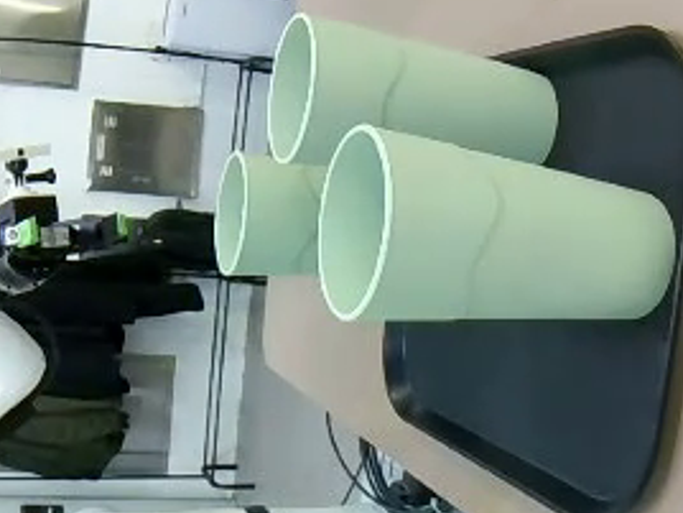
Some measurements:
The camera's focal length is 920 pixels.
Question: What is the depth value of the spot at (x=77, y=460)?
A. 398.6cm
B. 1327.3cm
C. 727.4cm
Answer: A. 398.6cm

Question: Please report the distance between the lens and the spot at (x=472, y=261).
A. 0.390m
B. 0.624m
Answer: A. 0.390m

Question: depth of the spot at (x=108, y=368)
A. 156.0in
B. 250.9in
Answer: A. 156.0in

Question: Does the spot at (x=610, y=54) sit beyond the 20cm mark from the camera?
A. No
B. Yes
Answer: B. Yes

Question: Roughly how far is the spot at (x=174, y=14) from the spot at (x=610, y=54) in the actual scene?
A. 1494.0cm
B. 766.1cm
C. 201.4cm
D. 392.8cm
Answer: D. 392.8cm

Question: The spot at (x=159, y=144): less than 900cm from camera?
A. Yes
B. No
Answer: A. Yes

